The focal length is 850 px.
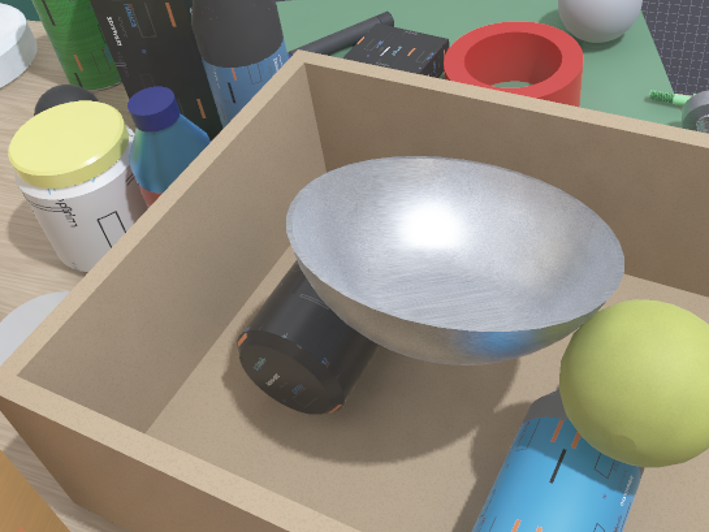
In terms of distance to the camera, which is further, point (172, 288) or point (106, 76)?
point (106, 76)

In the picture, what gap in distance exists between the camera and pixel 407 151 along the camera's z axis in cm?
57.8

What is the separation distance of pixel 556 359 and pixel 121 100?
47.5 cm

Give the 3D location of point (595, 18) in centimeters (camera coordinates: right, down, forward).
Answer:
(20.0, -20.5, 70.1)

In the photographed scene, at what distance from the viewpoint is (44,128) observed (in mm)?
591

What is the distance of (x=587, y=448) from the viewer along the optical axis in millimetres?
404

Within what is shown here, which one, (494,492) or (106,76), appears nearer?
(494,492)

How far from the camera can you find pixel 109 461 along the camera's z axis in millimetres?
395

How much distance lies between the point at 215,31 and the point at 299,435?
0.885 ft

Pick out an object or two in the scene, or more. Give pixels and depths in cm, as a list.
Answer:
- bottle [550,510]: 38.5 cm
- ball [600,1]: 69.3 cm
- bowl [453,256]: 48.1 cm
- jar [78,178]: 56.3 cm

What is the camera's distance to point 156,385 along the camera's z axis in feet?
1.705

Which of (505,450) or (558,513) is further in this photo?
(505,450)

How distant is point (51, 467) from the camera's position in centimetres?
46.3

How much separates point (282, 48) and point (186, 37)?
8.9 cm

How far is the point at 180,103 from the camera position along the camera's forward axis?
27.10 inches

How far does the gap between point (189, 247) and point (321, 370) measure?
0.376 ft

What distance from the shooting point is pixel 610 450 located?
14.68 inches

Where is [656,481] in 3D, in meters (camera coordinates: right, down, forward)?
(0.165, 0.118, 0.456)
